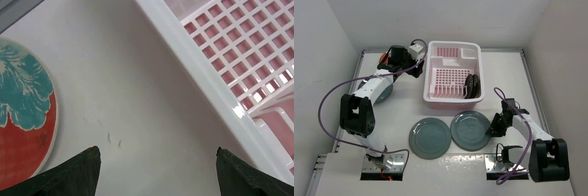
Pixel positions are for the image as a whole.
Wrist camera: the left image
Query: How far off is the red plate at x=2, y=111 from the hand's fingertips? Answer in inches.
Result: Roughly 11.1 inches.
